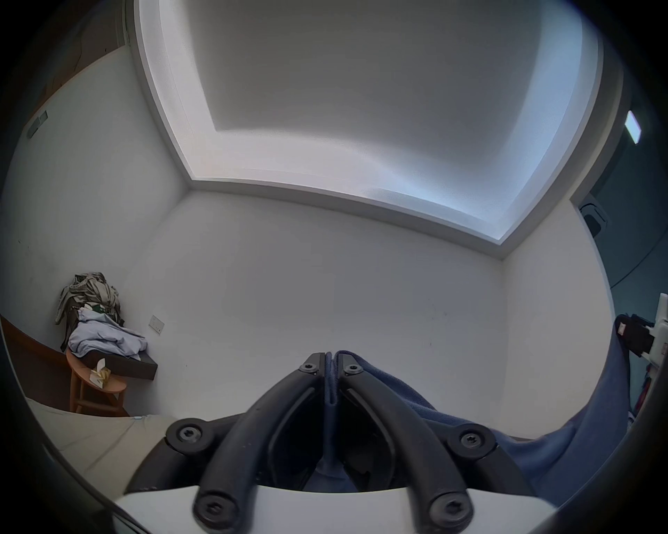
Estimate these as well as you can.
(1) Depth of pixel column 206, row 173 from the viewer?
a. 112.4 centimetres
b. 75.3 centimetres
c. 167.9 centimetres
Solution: c
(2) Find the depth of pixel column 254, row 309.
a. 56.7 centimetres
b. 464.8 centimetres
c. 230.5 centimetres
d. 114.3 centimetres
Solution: d
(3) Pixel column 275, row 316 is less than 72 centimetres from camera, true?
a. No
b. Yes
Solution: a
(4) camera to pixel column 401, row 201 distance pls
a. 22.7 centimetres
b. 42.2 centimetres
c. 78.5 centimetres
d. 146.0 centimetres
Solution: d
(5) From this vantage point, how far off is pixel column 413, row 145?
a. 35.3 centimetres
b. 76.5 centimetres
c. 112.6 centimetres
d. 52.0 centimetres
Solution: c
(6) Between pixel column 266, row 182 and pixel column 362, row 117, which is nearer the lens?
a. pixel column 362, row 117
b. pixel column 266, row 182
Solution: a
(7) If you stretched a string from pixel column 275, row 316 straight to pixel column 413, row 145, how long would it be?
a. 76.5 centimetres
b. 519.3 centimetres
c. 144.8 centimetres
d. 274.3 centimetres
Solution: c
